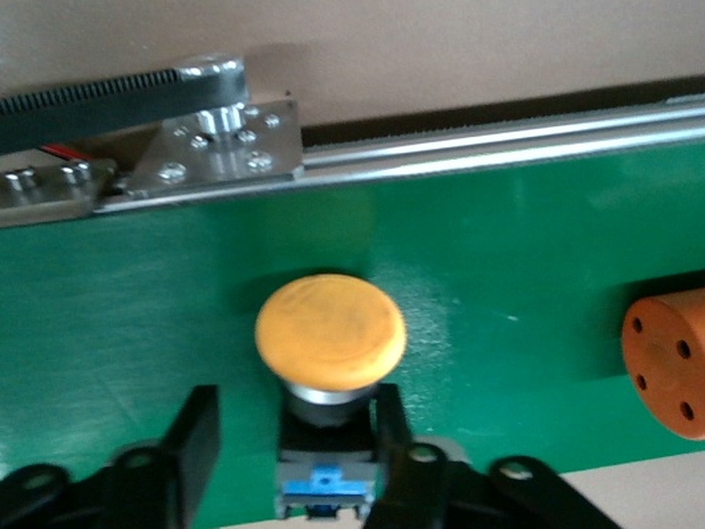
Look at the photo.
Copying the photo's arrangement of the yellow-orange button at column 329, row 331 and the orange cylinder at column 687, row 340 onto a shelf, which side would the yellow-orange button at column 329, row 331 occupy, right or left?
Left.

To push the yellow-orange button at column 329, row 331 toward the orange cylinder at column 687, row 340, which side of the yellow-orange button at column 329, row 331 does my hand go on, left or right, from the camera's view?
Left.

